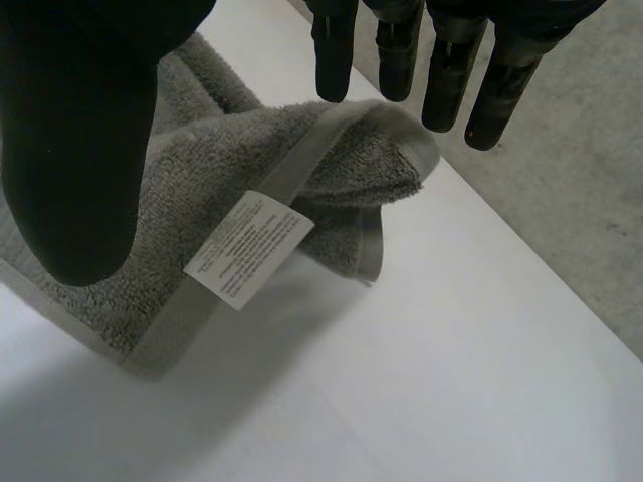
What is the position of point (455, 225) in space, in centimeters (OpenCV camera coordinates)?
(18.2, -1.6, 52.3)

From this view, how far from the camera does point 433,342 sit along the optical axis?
0.320m

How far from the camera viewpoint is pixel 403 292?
347 millimetres

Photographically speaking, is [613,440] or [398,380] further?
[613,440]

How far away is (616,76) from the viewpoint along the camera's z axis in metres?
0.534

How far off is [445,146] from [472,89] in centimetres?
9.8

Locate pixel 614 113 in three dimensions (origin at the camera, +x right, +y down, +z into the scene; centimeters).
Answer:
(41.3, -17.3, 54.7)

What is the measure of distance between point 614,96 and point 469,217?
0.254 meters

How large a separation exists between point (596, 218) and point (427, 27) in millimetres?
399

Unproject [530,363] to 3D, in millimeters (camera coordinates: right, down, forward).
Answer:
(213, 125, 393)

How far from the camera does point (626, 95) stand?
0.534m

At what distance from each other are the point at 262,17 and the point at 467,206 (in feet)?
1.408

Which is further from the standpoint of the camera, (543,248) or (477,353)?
(543,248)

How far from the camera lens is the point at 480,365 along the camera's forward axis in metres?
0.339

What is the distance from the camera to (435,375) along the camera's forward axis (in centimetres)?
29.8

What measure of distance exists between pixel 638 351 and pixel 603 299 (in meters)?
0.094

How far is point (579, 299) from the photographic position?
0.622 meters

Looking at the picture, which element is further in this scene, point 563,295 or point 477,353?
point 563,295

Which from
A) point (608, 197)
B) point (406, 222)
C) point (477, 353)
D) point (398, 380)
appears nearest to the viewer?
point (398, 380)

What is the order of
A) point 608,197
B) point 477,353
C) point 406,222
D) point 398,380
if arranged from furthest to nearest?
point 608,197
point 406,222
point 477,353
point 398,380

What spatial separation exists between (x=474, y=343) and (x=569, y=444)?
0.115 meters

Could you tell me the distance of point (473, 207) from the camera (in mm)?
609

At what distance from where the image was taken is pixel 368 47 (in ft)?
2.313
